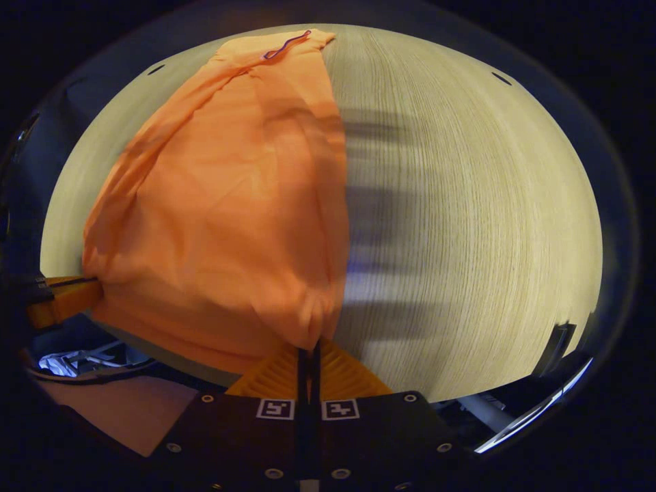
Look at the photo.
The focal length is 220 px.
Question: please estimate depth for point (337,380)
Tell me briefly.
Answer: Looking through the camera, point (337,380) is about 87 mm away.

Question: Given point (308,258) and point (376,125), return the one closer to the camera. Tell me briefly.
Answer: Between point (308,258) and point (376,125), the lens is nearest to point (308,258).

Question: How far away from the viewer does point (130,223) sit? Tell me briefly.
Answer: Point (130,223) has a depth from the camera of 136 mm.

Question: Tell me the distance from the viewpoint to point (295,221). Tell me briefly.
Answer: Looking through the camera, point (295,221) is about 131 mm away.

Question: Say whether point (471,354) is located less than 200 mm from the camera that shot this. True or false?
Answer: true

